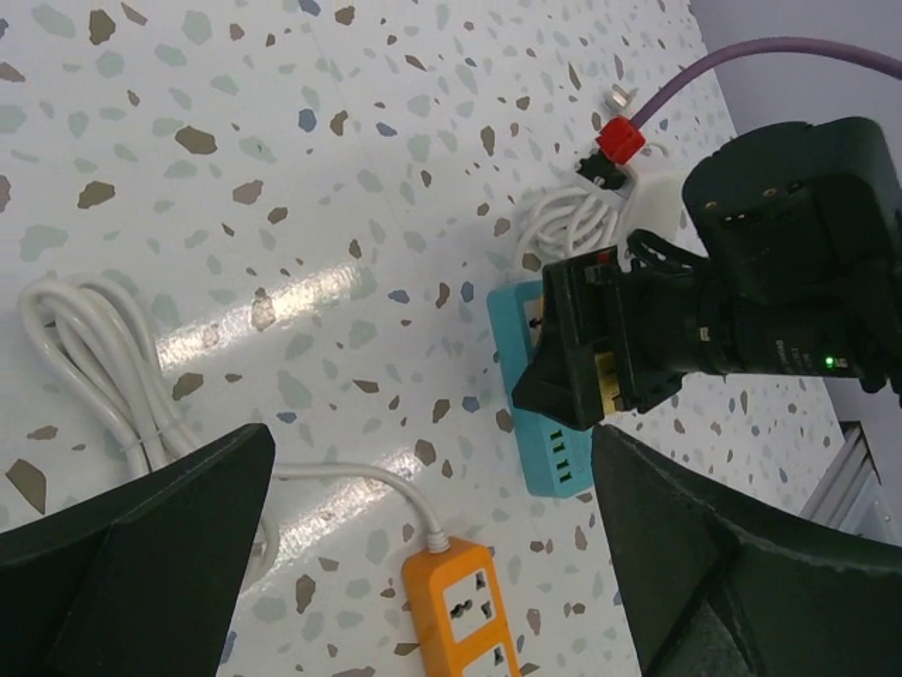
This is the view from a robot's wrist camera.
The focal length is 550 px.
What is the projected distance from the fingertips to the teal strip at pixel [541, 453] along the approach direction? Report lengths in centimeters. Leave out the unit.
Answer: 12.2
